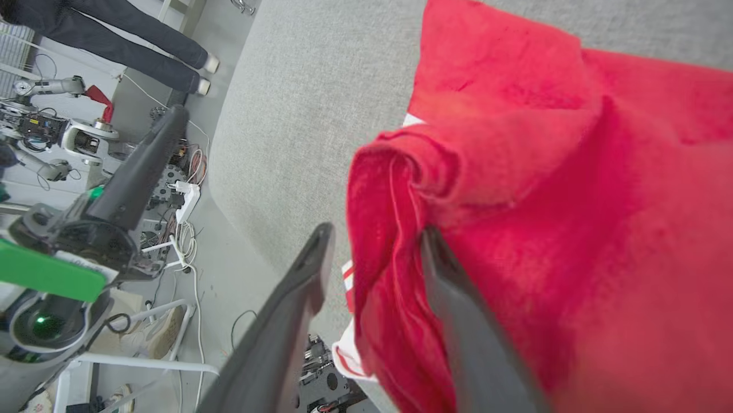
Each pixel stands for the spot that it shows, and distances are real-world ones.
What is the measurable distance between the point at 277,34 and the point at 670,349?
39.4cm

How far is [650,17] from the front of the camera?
0.321 feet

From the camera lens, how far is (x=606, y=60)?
10.0 centimetres

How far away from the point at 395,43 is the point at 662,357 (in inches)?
7.85

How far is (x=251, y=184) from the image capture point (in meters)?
0.307

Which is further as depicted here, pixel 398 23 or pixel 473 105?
pixel 398 23

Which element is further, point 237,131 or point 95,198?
point 237,131

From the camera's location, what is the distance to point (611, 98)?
0.316ft

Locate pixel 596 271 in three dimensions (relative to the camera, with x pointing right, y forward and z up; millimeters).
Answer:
(83, 97, -23)

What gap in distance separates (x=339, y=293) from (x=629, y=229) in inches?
6.03

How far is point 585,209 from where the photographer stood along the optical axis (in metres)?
0.101

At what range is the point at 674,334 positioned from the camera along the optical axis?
82 mm

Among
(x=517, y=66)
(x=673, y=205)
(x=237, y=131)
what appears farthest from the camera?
(x=237, y=131)

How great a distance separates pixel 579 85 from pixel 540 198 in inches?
1.76

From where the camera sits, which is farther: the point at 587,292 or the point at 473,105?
the point at 473,105

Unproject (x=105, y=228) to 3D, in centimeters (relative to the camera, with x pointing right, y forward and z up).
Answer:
(-15.9, 16.7, -1.3)

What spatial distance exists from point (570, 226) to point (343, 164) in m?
0.142

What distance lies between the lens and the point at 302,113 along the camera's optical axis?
0.252 meters

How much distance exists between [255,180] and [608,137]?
0.290m

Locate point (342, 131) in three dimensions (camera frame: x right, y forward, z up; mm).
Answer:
(-17, 211, 56)

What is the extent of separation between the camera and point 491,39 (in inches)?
4.74

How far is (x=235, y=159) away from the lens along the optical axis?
0.344m

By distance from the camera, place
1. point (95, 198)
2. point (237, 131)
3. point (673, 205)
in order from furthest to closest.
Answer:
point (237, 131) → point (95, 198) → point (673, 205)
